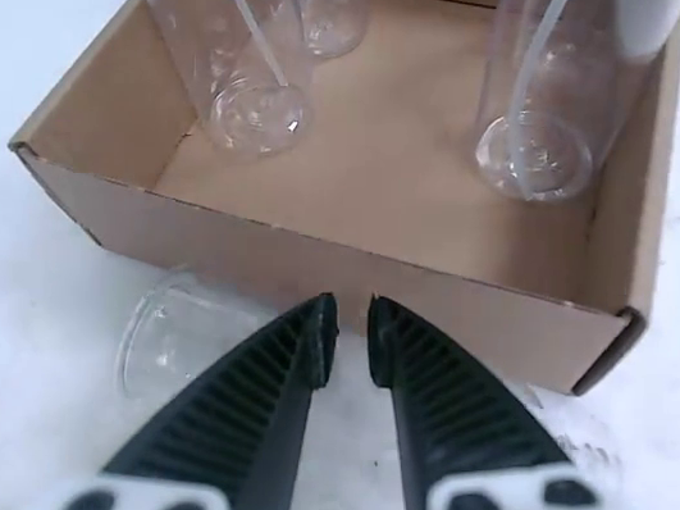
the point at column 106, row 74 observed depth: 188 millimeters.
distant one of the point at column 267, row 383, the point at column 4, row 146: The point at column 4, row 146.
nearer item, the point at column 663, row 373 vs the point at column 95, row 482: The point at column 95, row 482.
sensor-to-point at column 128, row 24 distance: 190 millimeters.
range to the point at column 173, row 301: 190 millimeters.
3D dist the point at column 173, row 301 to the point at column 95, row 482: 113 millimeters.
